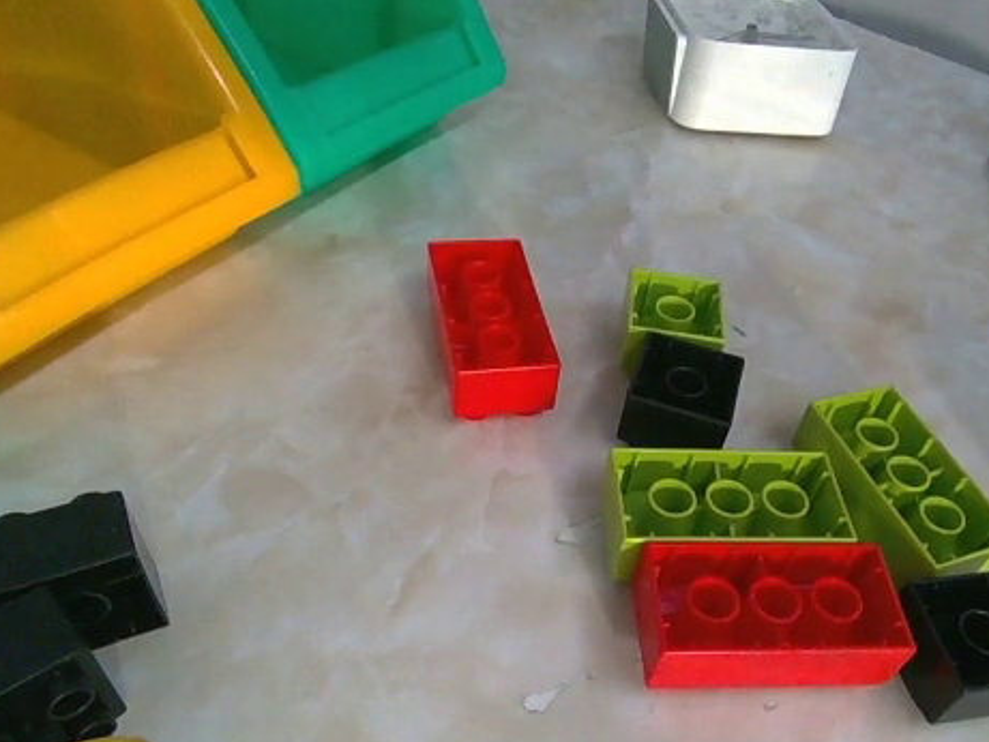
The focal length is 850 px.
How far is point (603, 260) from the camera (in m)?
0.33
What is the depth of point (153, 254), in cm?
25.0
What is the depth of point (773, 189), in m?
0.38
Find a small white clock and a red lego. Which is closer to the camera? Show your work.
Small white clock: pixel (747, 56), depth: about 37.6 cm
Red lego: pixel (775, 614), depth: about 21.4 cm
Compare the depths: 21.4 < 37.6
Closer to the camera: red lego
